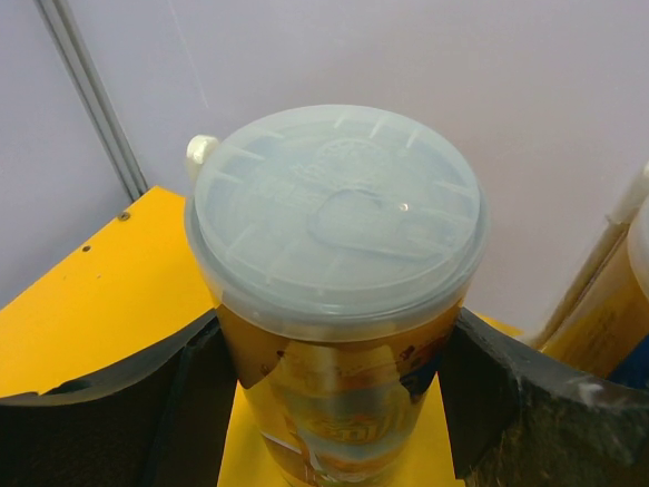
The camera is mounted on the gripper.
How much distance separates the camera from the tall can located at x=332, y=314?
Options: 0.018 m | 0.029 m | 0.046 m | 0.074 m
0.074 m
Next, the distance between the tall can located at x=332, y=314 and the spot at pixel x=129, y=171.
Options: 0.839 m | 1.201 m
0.839 m
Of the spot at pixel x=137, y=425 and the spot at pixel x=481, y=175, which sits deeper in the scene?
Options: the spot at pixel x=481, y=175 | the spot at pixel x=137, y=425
the spot at pixel x=481, y=175
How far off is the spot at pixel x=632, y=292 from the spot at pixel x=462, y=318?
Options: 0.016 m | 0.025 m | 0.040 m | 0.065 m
0.040 m
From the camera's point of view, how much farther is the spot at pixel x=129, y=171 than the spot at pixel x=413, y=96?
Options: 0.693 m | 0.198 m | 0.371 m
0.371 m
